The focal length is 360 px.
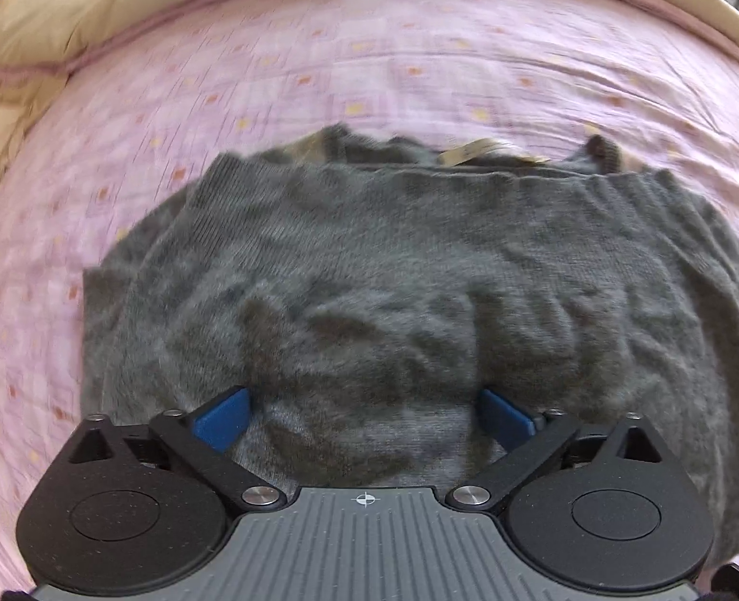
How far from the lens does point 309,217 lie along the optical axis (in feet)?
0.577

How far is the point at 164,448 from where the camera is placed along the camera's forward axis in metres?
0.079

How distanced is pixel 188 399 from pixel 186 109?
0.241m

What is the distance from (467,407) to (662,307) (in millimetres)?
115

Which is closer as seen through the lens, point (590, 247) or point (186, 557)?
point (186, 557)

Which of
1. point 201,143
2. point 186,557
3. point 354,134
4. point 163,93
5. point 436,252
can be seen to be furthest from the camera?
point 163,93

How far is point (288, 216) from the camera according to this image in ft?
0.583

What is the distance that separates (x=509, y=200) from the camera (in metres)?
0.166

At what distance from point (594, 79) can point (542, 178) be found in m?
0.161

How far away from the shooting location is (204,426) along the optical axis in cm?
9.5

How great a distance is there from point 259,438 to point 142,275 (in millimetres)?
113

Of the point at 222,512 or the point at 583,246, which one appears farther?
the point at 583,246

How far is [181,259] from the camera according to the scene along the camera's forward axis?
0.566 ft

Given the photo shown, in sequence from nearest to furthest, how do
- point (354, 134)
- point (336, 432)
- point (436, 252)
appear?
point (336, 432) → point (436, 252) → point (354, 134)

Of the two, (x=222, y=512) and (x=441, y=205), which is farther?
(x=441, y=205)

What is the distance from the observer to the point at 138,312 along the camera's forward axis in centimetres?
16.5

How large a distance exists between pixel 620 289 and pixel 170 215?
25.0 cm

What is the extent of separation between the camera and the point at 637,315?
0.134 m

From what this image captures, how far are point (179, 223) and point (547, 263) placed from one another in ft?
0.630

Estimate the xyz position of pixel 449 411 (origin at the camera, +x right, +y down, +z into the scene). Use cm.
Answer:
(3.2, 4.3, 13.3)

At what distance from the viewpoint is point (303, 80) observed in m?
0.233

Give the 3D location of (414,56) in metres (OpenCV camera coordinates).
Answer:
(0.036, -0.190, 0.229)

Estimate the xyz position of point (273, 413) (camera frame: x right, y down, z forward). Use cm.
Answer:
(-4.0, 4.7, 14.0)
